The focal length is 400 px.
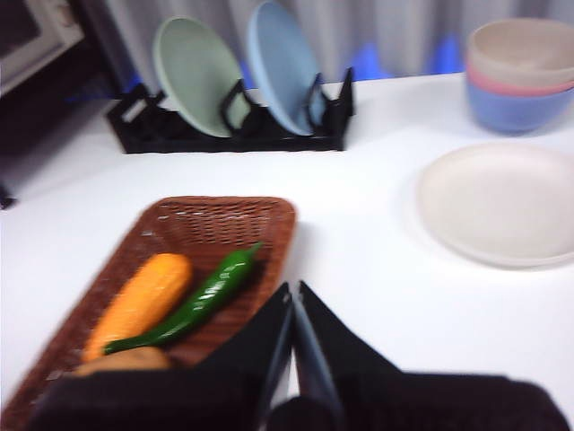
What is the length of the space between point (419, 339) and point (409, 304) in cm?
3.8

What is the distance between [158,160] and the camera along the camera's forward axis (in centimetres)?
68.5

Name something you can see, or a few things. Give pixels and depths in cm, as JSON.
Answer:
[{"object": "basket", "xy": [225, 216], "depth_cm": 47.5}, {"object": "black dish rack", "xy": [232, 126], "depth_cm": 64.9}, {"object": "potato", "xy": [126, 358], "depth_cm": 33.1}, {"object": "white plate", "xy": [501, 203], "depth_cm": 47.6}, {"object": "blue plate", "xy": [287, 68], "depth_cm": 63.1}, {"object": "green plate", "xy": [193, 75], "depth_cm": 64.2}]

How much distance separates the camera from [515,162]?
514 millimetres

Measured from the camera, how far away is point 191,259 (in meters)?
0.483

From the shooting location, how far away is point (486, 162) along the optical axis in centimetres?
52.3

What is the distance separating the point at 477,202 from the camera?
484mm

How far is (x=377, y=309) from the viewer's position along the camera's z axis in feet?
1.334

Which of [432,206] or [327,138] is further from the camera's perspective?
[327,138]

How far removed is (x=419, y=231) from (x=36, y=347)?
17.55 inches

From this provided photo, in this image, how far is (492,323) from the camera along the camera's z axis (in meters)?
0.374

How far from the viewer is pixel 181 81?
0.613 metres

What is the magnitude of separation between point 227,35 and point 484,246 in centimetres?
61.1

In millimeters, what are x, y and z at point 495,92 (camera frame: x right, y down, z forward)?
(254, -154, 513)

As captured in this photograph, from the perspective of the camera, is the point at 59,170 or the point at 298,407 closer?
the point at 298,407

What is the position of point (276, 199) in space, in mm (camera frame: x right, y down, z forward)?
(-20, -16, 453)

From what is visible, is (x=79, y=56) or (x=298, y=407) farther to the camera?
(x=79, y=56)

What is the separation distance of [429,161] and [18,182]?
2.233 feet
